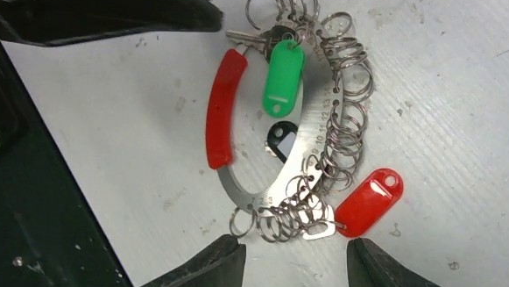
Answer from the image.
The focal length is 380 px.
**Give the straight-line distance between the red key seen at (377, 193) and the tool tip. Answer in meters. Digits only.**
0.094

**Which side of the fingers is the green key seen at (286, 56) on, and how far over (meters)?**
left 0.006

**Determine if the end effector, advanced 0.3 m along its pointing direction, would still be short of the green key seen at (286, 56). (Y/N)**
N

